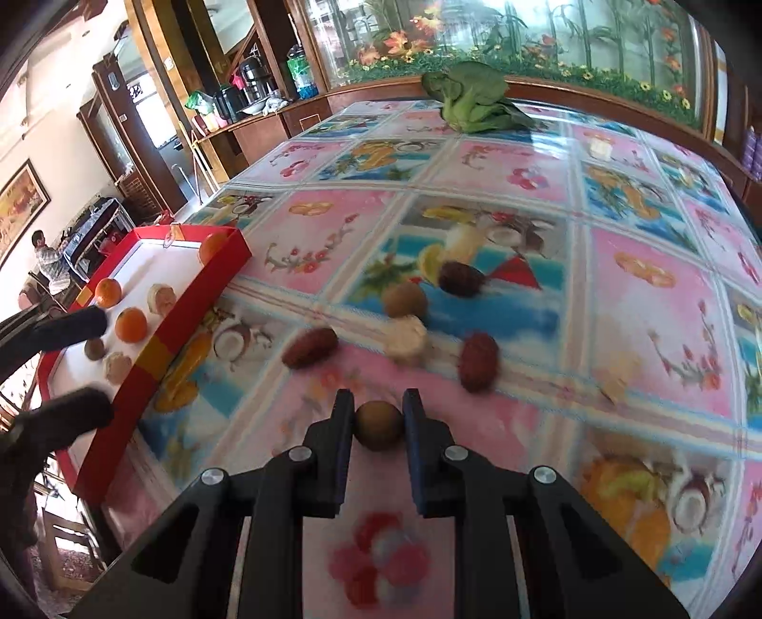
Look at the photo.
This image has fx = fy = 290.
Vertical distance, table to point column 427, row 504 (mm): 44
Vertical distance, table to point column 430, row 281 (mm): 0
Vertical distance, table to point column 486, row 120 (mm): 18
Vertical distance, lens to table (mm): 127
